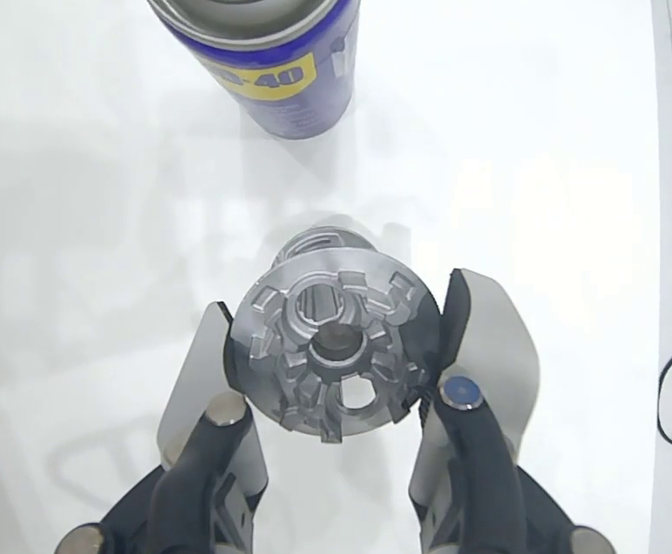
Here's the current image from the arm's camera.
closer to camera (the spot at (331,169) vs the grey toothed metal wheel at (333,366)): the grey toothed metal wheel at (333,366)
depth of the spot at (464,470): 7 centimetres
the spot at (535,461) distance to camera: 20 centimetres
the spot at (169,264) depth (from camera): 18 centimetres
camera depth of the spot at (182,250): 18 centimetres
viewer distance to the spot at (123,410): 20 centimetres
the spot at (588,143) z-depth: 17 centimetres
